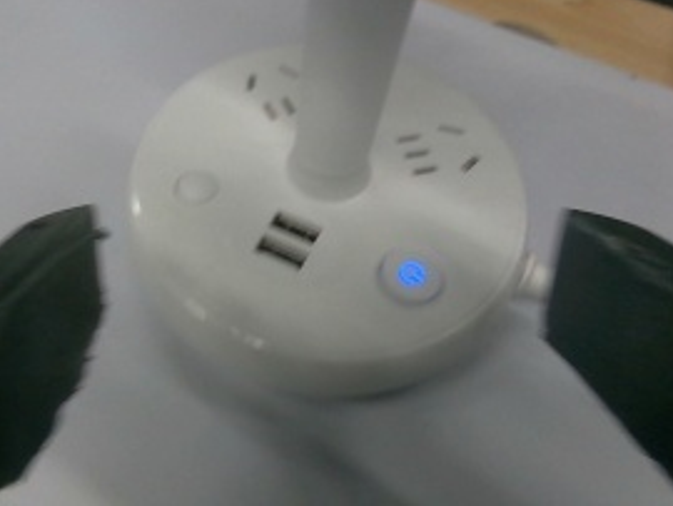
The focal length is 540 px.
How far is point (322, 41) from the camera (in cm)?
11.3
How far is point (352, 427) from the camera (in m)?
0.144
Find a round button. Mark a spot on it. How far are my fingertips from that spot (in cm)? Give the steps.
Where the fingertips would meet: pixel (310, 248), depth ≈ 11.2 cm
Round button: pixel (410, 270), depth ≈ 13.8 cm
Forward = object depth - fingertip depth = 13.8 - 11.2 = 2.6 cm
Right of the fingertips ≈ 2.7 cm
Down from the fingertips ≈ 0.8 cm
Straight-line distance = sqrt(forward^2 + right^2 + down^2) = sqrt(2.6^2 + 2.7^2 + 0.8^2) = 3.8 cm
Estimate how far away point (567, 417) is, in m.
0.147
